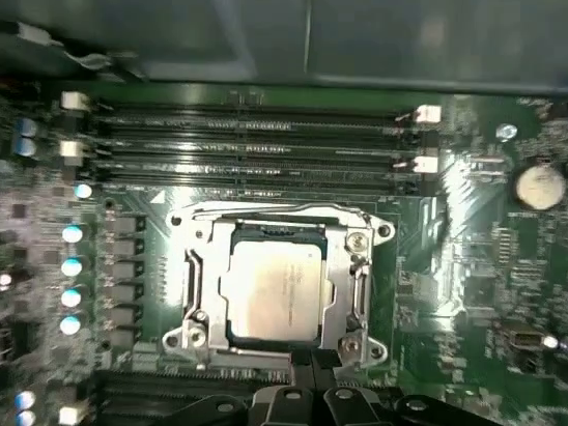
Please determine how far apart the board near column 464, row 277 and the surface at column 72, row 168 are. [cm] Leave out the unit. -> 18
How far apart, point to point, are the surface at column 211, row 202 and the cpu near column 273, row 287? [cm] Leave out the unit. -> 5
What's the depth to the cpu near column 273, row 287? [cm] Leave out the unit. -> 18
camera to the board near column 464, row 277 distance pls
[cm] Leave out the unit. -> 19
For this image, determine the depth of the surface at column 37, row 225. [cm] Leave out the unit. -> 19
depth from camera for the surface at column 296, row 164
[cm] Leave out the unit. -> 19
What's the distance from my viewpoint to the surface at column 493, row 300? [cm] Leave out the unit. -> 19
how far away is the surface at column 296, row 164 from the surface at column 493, row 300
[cm] Leave out the unit. -> 11
